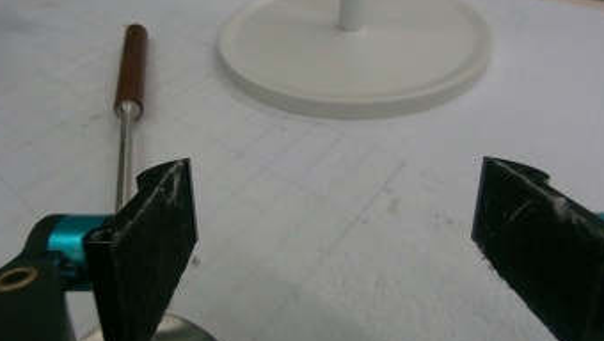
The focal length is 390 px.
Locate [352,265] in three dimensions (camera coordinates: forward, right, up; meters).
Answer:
(0.165, 0.021, -0.040)

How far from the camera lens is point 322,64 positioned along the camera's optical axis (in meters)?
0.264

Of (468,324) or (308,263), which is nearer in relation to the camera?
(468,324)

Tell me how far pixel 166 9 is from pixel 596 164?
0.370 m

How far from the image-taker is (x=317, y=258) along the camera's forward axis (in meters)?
0.169

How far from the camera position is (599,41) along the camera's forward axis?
0.950 ft

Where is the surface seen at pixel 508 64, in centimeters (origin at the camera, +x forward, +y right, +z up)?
(27.2, 14.5, 7.4)

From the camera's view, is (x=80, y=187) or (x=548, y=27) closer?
(x=80, y=187)

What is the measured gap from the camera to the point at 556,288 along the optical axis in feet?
0.241

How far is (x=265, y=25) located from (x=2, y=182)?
0.211 meters

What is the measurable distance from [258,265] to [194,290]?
2.8cm

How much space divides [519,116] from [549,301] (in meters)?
0.185

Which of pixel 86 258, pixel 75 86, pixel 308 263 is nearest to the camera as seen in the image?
pixel 86 258

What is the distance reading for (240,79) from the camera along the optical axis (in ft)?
0.853

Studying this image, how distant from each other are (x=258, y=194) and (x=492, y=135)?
136 mm

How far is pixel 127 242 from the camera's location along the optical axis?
0.067 meters

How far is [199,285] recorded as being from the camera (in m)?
0.162

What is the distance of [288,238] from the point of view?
17.7 centimetres

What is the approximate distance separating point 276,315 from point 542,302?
99 millimetres

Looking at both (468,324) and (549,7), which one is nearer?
(468,324)

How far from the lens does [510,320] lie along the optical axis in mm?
146

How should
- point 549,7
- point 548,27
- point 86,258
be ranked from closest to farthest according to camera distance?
point 86,258 → point 548,27 → point 549,7

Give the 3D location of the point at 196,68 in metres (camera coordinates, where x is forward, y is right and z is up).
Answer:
(0.290, -0.080, 0.077)
